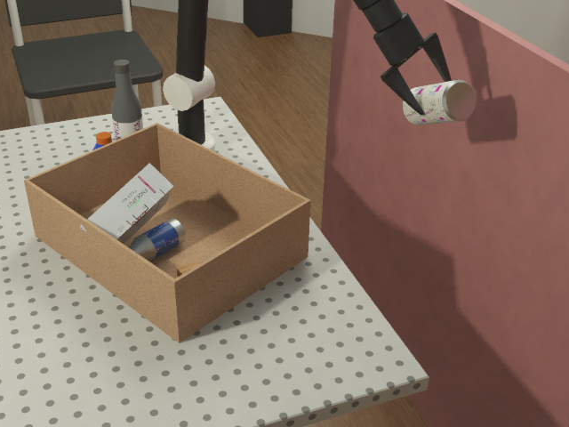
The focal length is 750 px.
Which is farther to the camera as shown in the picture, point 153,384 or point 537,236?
point 537,236

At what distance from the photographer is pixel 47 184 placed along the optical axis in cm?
133.2

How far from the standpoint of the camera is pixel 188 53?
145.5 cm

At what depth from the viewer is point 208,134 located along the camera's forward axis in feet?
5.32

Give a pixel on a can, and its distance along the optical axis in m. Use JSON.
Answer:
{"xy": [442, 103], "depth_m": 1.200}

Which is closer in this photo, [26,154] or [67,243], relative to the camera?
[67,243]

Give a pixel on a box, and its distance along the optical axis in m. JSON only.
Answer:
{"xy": [132, 205], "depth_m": 1.243}

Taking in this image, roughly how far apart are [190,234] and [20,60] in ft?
4.56

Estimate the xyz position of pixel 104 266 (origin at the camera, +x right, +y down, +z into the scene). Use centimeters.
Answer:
(-29.3, 8.6, 121.5)

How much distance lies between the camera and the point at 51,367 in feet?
3.60

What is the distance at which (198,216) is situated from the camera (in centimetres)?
142.1

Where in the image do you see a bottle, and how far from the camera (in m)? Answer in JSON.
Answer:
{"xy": [158, 239], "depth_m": 1.288}

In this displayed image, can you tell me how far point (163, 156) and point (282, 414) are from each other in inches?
25.84

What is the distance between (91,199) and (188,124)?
0.26 metres

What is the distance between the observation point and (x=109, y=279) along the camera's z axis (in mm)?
1222

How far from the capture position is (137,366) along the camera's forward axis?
110.4cm

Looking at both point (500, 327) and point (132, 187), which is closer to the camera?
point (132, 187)

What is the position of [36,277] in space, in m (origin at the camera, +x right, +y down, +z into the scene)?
(-0.421, 0.108, 1.267)

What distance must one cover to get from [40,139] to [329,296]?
806 millimetres

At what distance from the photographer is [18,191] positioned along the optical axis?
58.46 inches
